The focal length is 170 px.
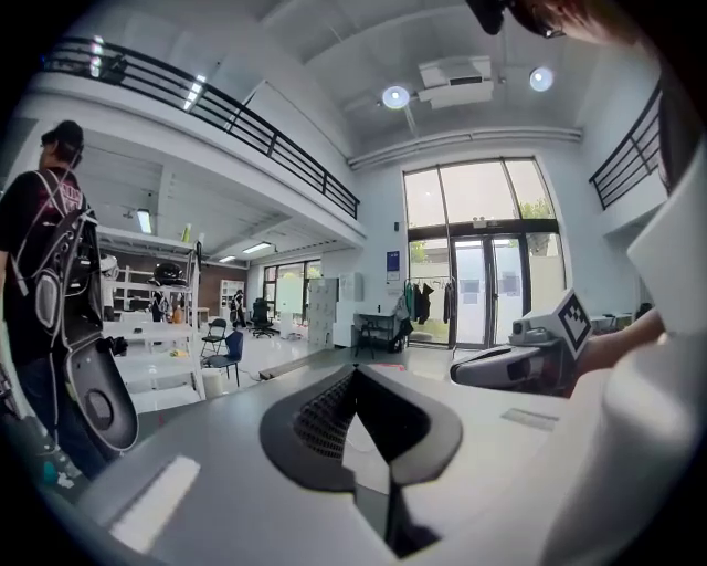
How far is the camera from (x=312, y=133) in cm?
281.4

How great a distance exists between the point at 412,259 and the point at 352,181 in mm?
2707

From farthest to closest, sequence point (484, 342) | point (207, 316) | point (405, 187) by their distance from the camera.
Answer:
point (207, 316)
point (405, 187)
point (484, 342)

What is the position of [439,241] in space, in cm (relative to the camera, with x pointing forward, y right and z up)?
(344.0, 194.6, 92.1)

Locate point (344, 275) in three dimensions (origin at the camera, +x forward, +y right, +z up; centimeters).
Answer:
(390.0, -18.9, 16.0)

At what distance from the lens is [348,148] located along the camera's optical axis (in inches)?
144.76

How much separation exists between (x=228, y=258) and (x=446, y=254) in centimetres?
625.6

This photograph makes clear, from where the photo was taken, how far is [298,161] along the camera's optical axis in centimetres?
252.1

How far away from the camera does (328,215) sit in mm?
2894

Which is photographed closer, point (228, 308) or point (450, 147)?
point (450, 147)

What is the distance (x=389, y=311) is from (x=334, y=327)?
51.98 inches

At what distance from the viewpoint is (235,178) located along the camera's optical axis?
1.457 m

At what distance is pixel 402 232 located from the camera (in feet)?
11.859

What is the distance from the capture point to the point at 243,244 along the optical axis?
3.926 metres

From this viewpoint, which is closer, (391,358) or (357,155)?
(391,358)

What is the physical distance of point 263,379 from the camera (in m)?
2.274

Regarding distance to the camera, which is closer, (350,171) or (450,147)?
(450,147)

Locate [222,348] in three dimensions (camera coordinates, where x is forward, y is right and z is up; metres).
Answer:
(3.178, -3.022, -1.547)

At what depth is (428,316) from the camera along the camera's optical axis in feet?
10.428

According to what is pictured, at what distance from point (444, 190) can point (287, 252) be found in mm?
4871

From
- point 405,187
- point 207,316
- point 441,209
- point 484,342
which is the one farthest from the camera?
point 207,316

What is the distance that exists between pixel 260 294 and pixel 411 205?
566.2 centimetres

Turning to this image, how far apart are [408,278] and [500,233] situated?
2.258 meters
